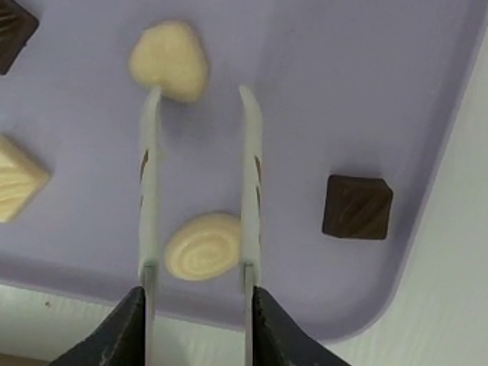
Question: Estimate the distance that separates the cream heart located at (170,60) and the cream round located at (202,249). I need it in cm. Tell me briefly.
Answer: About 7.9 centimetres, straight-line.

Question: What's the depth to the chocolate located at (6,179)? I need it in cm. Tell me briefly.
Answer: Depth: 22.5 centimetres.

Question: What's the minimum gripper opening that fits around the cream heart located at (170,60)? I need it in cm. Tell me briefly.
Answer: Close to 3.1 centimetres.

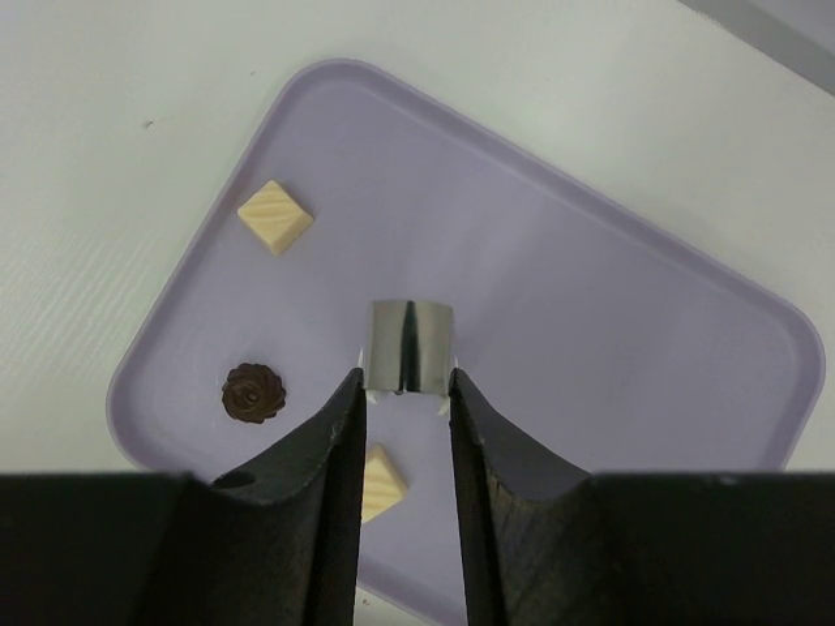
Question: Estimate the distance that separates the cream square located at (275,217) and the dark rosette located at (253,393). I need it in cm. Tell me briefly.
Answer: About 8.3 centimetres, straight-line.

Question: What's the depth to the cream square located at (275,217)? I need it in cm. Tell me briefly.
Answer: Depth: 23.9 centimetres.

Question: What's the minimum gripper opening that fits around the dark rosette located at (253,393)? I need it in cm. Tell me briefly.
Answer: Close to 2.8 centimetres.

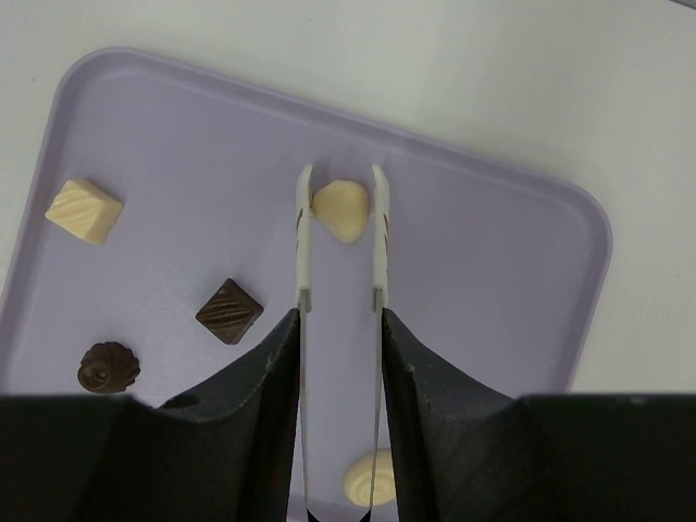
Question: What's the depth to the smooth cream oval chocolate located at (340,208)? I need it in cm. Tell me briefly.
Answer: Depth: 22.1 centimetres.

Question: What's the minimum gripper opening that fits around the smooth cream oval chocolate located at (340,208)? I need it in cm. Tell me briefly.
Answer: Close to 3.0 centimetres.

